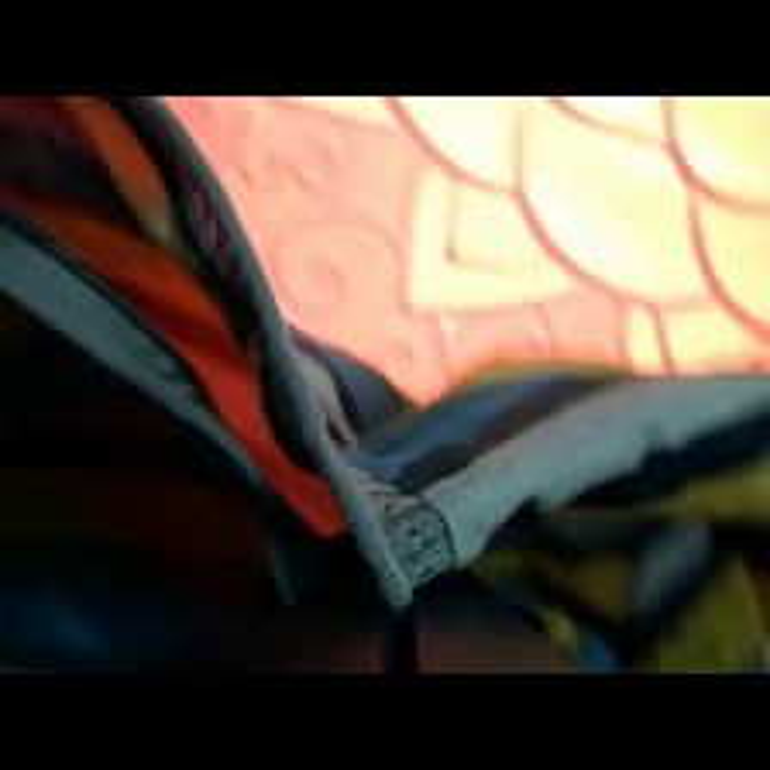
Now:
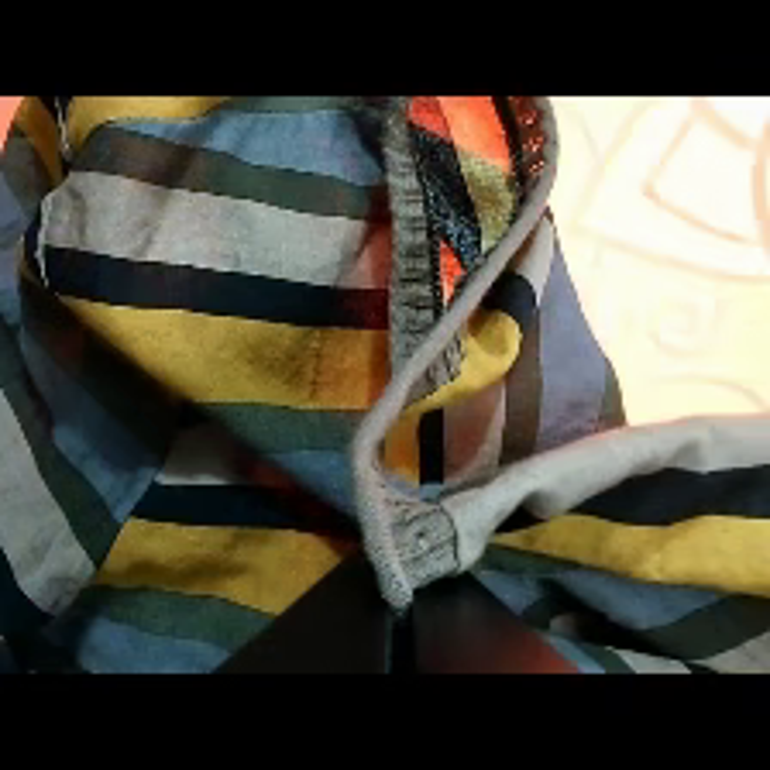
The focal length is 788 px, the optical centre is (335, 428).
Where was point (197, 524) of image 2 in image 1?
out of view
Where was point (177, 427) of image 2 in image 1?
out of view
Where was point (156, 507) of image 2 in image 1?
out of view
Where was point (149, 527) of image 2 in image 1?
out of view
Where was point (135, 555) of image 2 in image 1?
out of view
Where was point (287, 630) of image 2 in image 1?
on the gripper
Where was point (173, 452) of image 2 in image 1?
out of view
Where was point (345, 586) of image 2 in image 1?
on the gripper
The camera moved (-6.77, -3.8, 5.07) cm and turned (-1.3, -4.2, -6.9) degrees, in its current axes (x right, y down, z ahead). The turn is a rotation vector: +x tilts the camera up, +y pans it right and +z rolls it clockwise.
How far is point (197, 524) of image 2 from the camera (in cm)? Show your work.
Match in image 1: out of view, so can't triangulate
Depth by eye: about 26.0 cm
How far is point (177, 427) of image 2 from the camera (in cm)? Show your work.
Match in image 1: out of view, so can't triangulate
Depth by eye: about 26.2 cm
